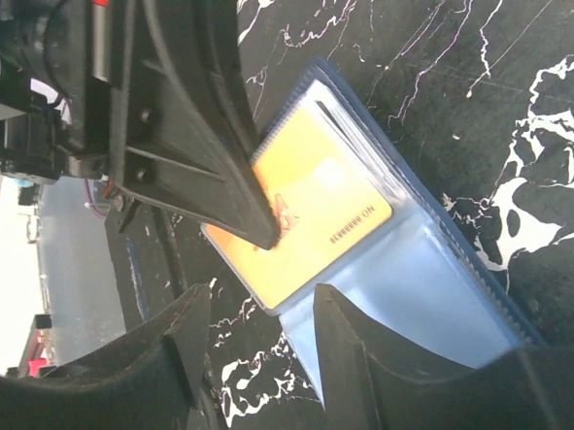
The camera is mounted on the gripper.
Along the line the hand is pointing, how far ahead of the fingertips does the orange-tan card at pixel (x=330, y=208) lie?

Close to 31 millimetres.

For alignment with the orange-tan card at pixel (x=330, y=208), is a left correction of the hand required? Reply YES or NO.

NO

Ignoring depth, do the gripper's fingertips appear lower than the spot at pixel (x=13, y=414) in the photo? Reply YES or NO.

NO.

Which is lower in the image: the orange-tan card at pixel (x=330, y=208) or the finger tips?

In the image, the finger tips appear lower than the orange-tan card at pixel (x=330, y=208).

